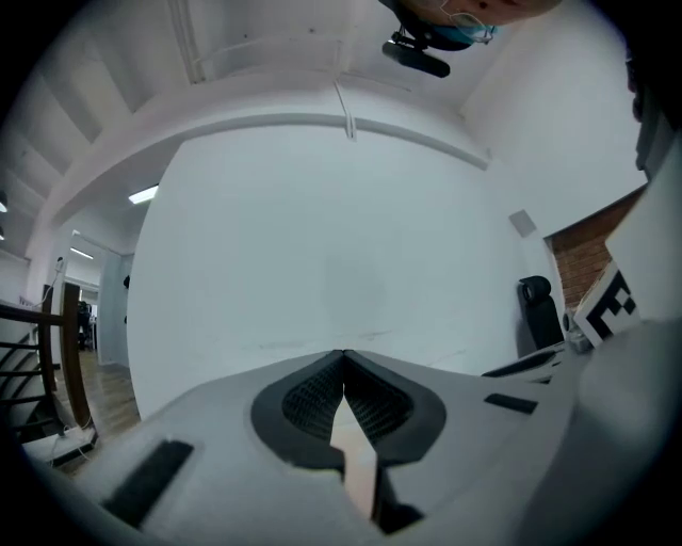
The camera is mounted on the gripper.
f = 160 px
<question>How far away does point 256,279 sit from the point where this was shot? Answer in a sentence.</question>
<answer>Point 256,279 sits about 47.9cm away.</answer>
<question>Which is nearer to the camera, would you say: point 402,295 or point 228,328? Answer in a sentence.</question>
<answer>It looks like point 228,328 is nearer.</answer>
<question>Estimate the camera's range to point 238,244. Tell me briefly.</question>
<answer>Depth: 49.6cm.</answer>
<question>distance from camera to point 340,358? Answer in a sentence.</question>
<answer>Its depth is about 10.0cm.</answer>
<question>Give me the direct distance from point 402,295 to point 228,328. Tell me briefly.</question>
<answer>~58.8cm</answer>
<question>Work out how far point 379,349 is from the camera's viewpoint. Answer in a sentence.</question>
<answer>I'd say 48.8cm.</answer>
